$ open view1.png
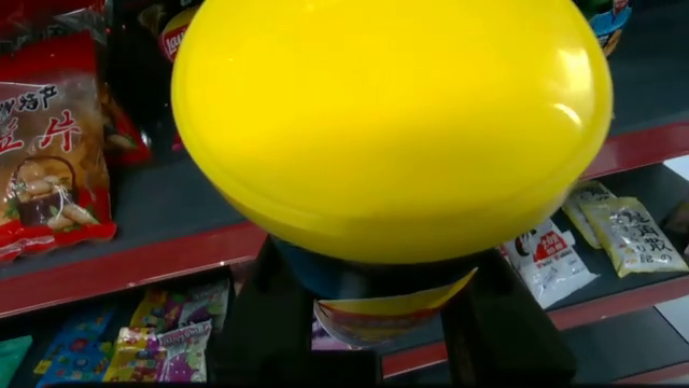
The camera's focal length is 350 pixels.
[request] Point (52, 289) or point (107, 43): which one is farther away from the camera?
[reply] Seen from the camera, of point (52, 289) and point (107, 43) the further one is point (107, 43).
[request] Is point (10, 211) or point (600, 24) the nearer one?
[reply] Looking at point (10, 211) and point (600, 24), what sits nearer the lens is point (10, 211).
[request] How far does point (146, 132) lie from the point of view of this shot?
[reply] The distance from the camera to point (146, 132) is 19.3 inches.
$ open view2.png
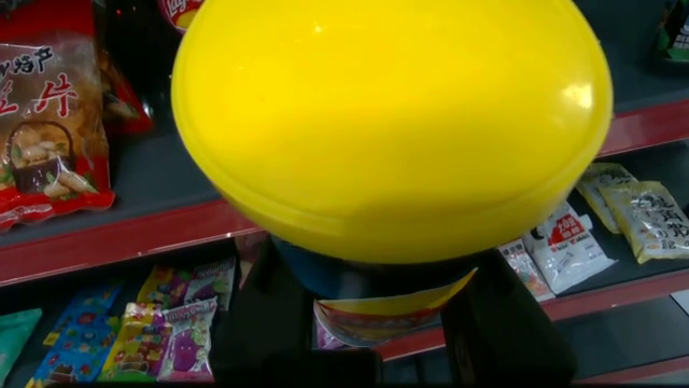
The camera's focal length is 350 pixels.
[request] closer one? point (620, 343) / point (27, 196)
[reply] Between point (620, 343) and point (27, 196), the one more in the foreground is point (27, 196).
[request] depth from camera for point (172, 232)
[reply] From the look of it, point (172, 232) is 12.9 inches from the camera.
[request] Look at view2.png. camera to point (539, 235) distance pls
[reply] Along the camera's viewing axis, point (539, 235) is 26.5 inches out.
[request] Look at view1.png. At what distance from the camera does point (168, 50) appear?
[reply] Measured from the camera, point (168, 50) is 16.9 inches away.
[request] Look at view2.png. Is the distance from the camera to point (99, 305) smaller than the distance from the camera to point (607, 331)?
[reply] yes
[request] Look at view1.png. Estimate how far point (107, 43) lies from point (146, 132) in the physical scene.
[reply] distance from point (146, 132) to point (107, 43) is roughly 4.9 inches
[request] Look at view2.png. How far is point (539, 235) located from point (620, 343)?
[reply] Measured in 3D, the distance from point (539, 235) to point (620, 343) is 20.2 inches.
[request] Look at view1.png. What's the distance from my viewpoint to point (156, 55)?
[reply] The camera is separated from point (156, 55) by 19.0 inches.
